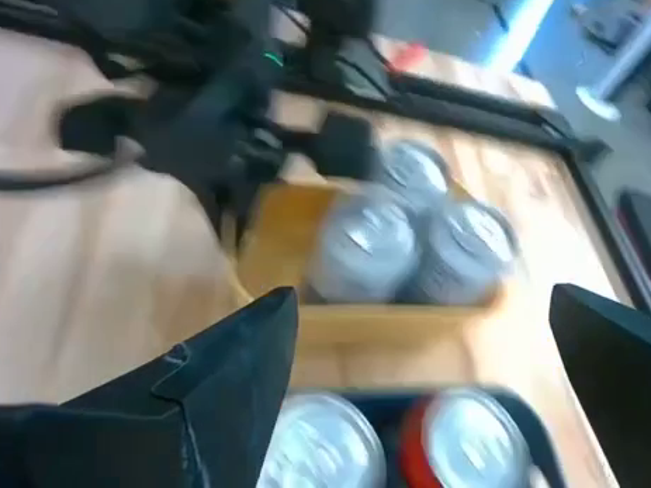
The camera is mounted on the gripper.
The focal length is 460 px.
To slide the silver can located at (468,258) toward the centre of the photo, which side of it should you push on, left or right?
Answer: right
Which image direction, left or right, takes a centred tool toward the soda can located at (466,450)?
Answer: right
